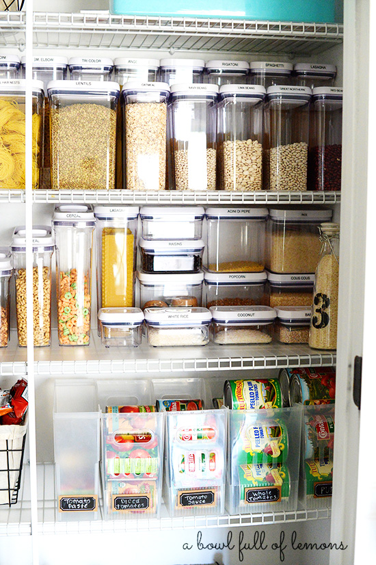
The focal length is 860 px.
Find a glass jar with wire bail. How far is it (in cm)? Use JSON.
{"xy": [326, 291], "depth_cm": 186.6}
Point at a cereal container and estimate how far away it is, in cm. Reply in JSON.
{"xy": [74, 271], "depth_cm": 192.1}
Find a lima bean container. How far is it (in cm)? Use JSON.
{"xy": [240, 137], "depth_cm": 192.7}
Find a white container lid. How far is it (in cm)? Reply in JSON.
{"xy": [243, 314], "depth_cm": 195.2}
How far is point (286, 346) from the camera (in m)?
1.961
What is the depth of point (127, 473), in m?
1.840
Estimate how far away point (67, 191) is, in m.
1.800
